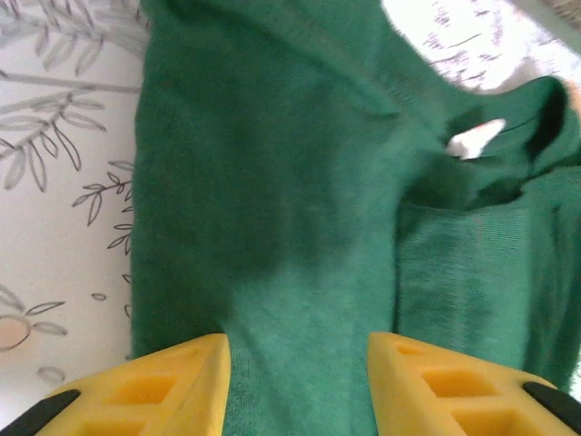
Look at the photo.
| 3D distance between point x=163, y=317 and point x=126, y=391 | 2.3 centimetres |
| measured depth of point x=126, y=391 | 6.8 centimetres |
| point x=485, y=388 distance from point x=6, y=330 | 10.1 centimetres |
